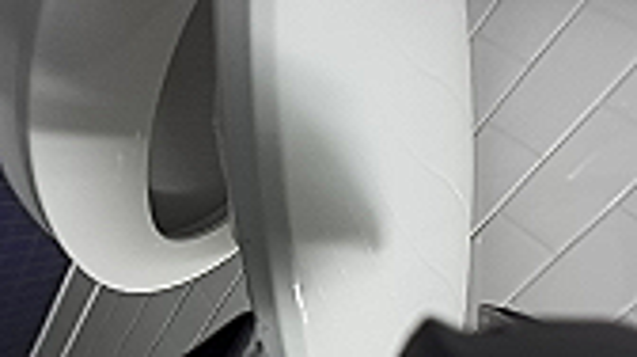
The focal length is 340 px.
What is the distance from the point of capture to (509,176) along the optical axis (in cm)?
36.8

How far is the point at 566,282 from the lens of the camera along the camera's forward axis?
36.2 centimetres

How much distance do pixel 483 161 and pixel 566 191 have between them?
8.6cm

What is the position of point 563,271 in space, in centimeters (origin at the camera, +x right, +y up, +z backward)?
(26.9, -9.1, -36.2)

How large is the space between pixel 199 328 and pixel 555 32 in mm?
734

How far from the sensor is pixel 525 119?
0.356 m

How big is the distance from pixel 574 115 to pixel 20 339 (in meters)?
1.347

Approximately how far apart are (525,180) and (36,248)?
98.9 centimetres

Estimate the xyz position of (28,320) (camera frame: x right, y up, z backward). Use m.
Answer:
(-0.784, -0.368, -0.920)

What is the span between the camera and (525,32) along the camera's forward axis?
0.363 m

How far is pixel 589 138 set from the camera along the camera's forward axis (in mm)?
339

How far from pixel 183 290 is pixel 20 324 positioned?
1.960 feet

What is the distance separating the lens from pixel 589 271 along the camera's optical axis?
354 millimetres

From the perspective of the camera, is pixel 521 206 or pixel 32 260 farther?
pixel 32 260

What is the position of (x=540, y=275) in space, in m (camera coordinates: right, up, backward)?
(0.250, -0.097, -0.371)

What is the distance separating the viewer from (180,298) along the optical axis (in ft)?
2.267

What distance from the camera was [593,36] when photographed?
33.2 cm

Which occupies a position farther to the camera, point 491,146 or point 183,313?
point 183,313

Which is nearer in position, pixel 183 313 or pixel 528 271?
pixel 528 271

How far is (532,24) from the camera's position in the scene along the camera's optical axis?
0.363 m

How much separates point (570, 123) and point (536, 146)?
0.122 feet
